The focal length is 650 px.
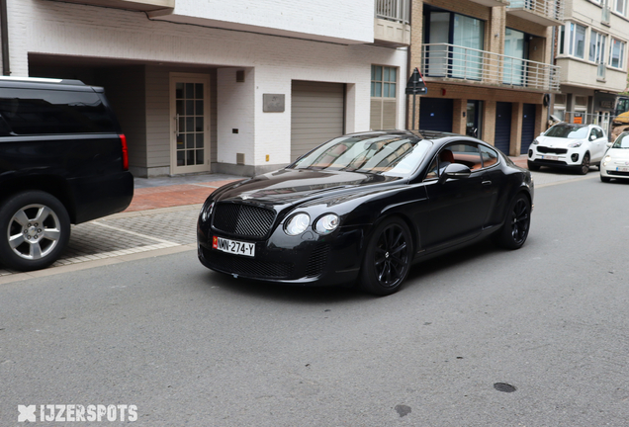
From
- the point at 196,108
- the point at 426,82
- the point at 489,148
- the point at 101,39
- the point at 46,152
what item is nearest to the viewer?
the point at 46,152

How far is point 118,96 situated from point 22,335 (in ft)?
40.1

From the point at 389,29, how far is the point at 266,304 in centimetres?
1525

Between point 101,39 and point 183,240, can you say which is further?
point 101,39

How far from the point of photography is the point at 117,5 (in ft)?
40.5

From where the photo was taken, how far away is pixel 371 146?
23.0ft

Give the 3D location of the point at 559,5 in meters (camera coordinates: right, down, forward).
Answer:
(11.79, -10.03, 31.12)

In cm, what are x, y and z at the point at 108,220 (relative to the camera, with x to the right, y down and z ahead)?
(-311, 11, 973)

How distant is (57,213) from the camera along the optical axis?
22.1 feet

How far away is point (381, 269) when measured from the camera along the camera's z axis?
5.76 meters

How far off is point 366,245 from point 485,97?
22466 mm

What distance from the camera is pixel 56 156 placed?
6.67 m

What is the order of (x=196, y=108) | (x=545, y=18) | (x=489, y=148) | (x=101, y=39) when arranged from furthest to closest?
1. (x=545, y=18)
2. (x=196, y=108)
3. (x=101, y=39)
4. (x=489, y=148)

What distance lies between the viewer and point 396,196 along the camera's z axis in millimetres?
5891

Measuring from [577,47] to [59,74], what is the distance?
27.8 m

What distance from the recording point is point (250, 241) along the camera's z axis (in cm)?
545

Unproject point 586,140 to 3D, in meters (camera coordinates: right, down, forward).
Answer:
(8.70, -2.32, 20.62)

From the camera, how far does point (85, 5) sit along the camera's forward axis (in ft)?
40.2

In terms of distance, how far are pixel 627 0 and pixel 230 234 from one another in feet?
139

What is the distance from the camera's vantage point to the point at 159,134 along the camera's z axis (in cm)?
1555

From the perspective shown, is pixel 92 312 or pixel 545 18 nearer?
pixel 92 312

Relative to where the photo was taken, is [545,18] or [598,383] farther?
[545,18]

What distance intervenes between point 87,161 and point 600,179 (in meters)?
15.8
